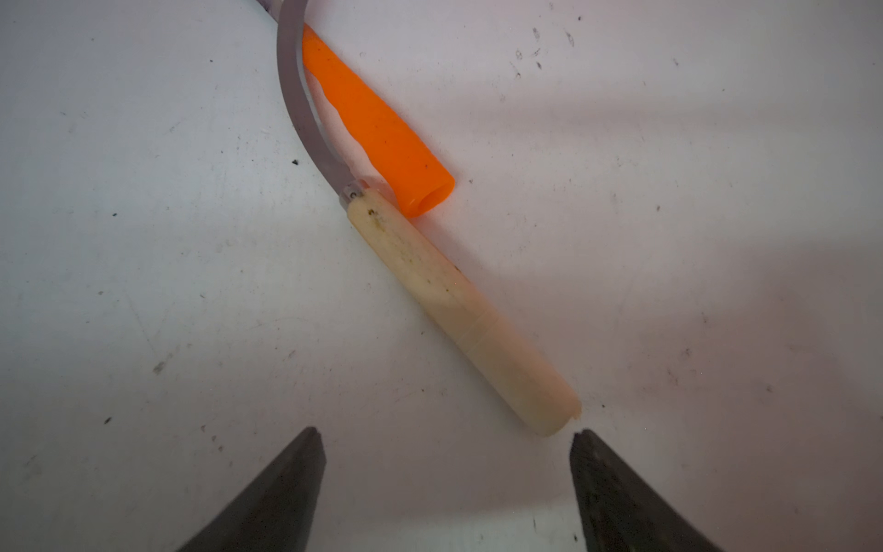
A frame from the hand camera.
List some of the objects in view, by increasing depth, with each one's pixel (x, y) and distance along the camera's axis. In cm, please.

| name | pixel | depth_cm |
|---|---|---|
| sickle with wooden handle | [531, 387] | 12.5 |
| orange plastic handle tool | [419, 181] | 15.1 |

